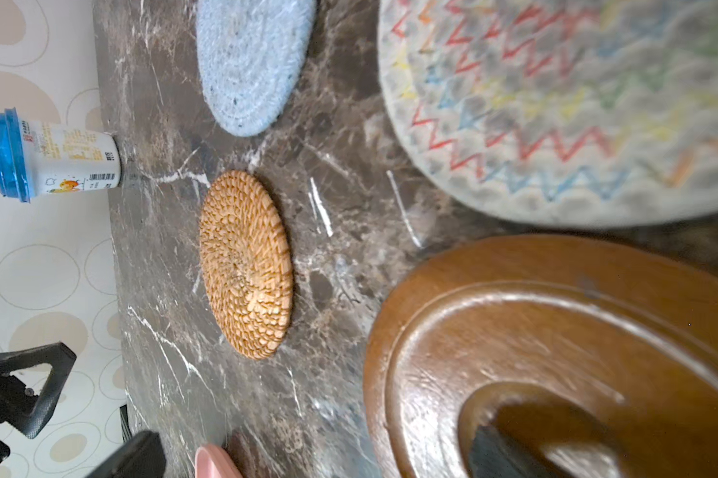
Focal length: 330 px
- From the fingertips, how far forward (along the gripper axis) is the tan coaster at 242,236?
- About 11.1 cm.
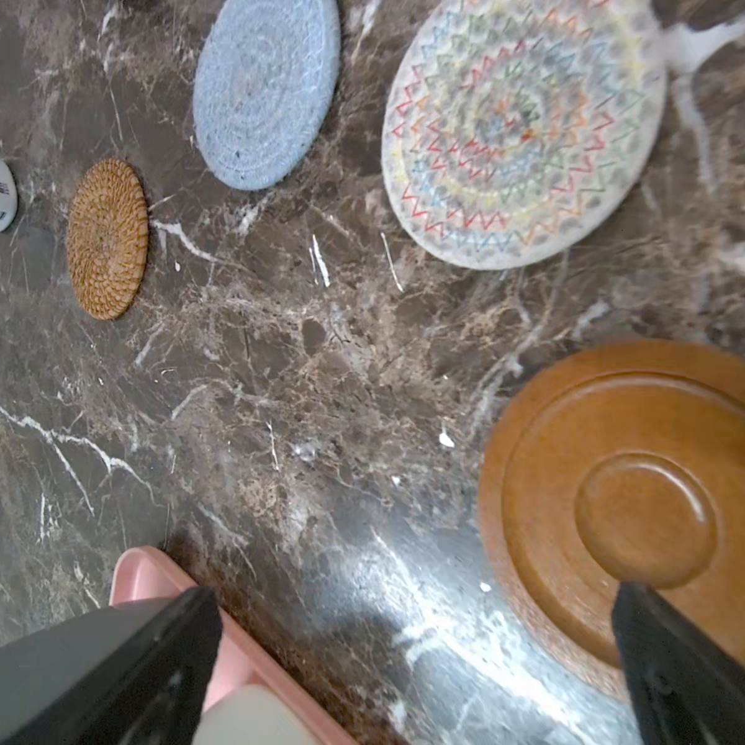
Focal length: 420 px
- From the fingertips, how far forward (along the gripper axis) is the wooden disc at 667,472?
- About 4.3 cm.
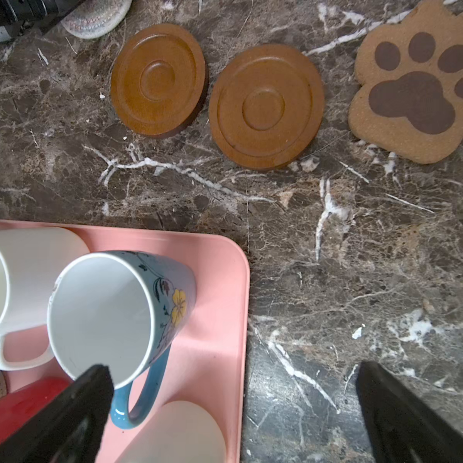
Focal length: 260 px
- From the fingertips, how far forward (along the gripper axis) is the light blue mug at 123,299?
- About 11.8 cm.
